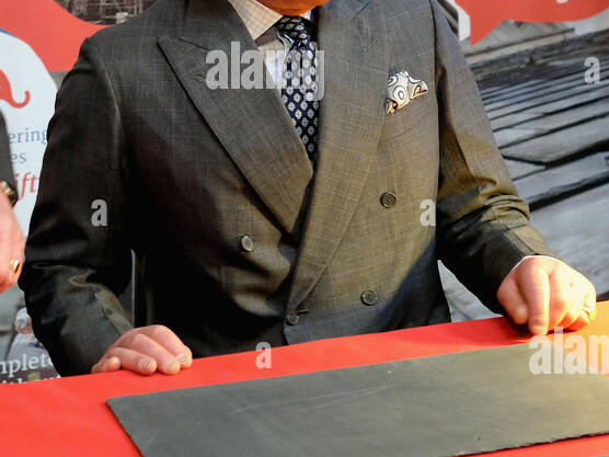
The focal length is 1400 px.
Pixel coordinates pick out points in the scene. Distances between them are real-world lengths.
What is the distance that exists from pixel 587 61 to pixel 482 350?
96.8 inches

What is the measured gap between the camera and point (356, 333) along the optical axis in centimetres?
263

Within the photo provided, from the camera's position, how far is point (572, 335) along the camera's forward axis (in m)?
2.24

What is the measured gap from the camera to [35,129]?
13.5 feet

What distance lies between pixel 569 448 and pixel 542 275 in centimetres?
56

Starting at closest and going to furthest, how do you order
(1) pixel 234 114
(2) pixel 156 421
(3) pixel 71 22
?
1. (2) pixel 156 421
2. (1) pixel 234 114
3. (3) pixel 71 22

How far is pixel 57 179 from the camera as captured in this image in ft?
8.45

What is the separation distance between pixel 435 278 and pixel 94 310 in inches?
27.0

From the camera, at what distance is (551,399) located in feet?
6.43

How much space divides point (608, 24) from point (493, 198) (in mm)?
1904

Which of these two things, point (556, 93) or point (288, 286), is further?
point (556, 93)

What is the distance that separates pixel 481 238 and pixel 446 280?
1.93m

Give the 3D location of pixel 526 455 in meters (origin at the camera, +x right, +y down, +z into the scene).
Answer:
(0.28, 0.28, 1.78)

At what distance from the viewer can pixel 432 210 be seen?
2.72m

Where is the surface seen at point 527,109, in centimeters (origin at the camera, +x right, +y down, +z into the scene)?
(72, -38, 451)

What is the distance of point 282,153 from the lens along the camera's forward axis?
2.56m

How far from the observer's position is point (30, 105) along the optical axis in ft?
13.5

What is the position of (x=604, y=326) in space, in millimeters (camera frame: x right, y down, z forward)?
(482, 156, 2292)

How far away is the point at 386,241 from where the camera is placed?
2.66m

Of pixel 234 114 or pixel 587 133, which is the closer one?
pixel 234 114

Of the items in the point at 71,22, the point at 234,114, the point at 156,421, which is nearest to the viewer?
the point at 156,421

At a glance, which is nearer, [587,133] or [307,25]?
[307,25]

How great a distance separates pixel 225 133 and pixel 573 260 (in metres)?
2.29
